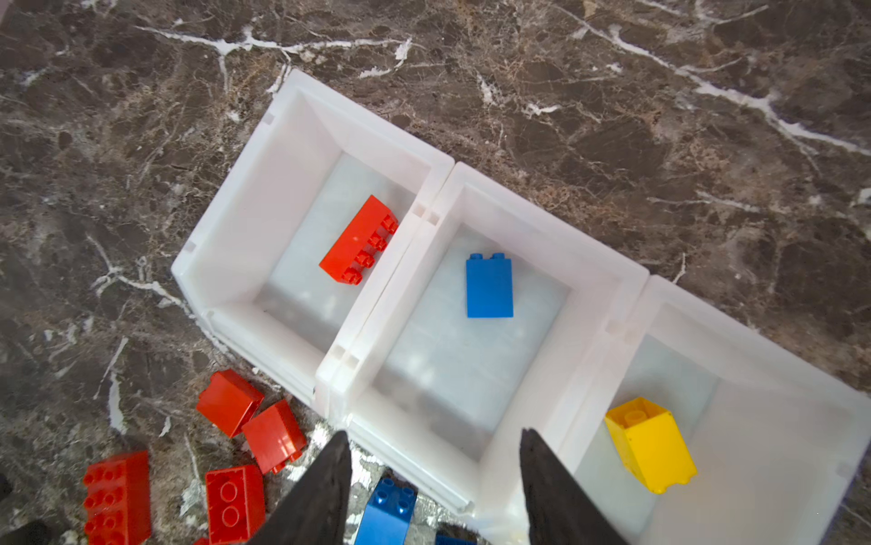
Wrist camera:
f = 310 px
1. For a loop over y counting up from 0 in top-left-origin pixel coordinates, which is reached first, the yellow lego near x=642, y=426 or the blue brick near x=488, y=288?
the blue brick
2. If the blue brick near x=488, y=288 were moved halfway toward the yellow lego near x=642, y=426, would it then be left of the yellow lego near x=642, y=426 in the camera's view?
yes
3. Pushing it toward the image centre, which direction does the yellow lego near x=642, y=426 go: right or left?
left
